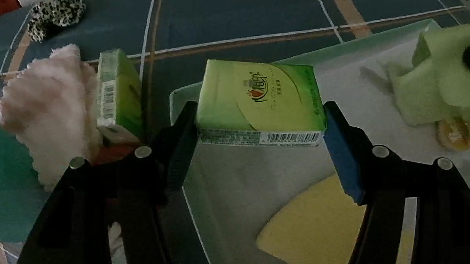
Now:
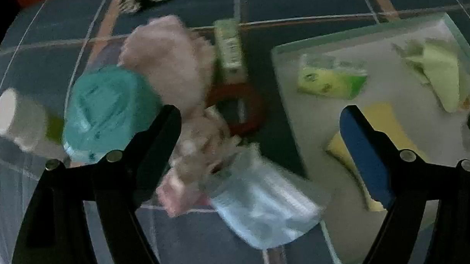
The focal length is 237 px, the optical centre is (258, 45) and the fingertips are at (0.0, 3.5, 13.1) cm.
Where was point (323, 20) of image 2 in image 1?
[266, 41]
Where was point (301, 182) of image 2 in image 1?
out of view
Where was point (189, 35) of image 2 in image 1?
[82, 72]
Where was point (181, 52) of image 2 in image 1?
[70, 96]
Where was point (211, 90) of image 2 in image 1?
[99, 149]
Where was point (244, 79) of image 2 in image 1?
[131, 137]
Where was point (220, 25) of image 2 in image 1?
[101, 61]
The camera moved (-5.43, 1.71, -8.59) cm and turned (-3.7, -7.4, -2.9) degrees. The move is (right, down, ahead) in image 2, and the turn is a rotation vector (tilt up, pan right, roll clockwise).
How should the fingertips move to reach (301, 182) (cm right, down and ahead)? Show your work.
Match in image 1: out of view, so can't triangulate
Depth ≈ 15.4 cm
Right of the camera ≈ 3.2 cm
Down from the camera ≈ 10.2 cm
From the fingertips = (right, down, depth) - fingertips = (3.2, 10.2, 15.4) - (0.0, 3.5, 13.1) = (3.2, 6.7, 2.3) cm
If I closed now, would that point be between the fingertips? no
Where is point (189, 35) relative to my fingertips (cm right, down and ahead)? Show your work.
Match in image 1: (82, 72)
Lens distortion: too large to triangulate
Depth ≈ 27.5 cm
Right of the camera ≈ -8.4 cm
Down from the camera ≈ -1.3 cm
From the fingertips = (right, down, depth) - fingertips = (-8.4, -1.3, 27.5) - (0.0, 3.5, 13.1) = (-8.4, -4.8, 14.4) cm
If I closed now, would that point be between the fingertips? no
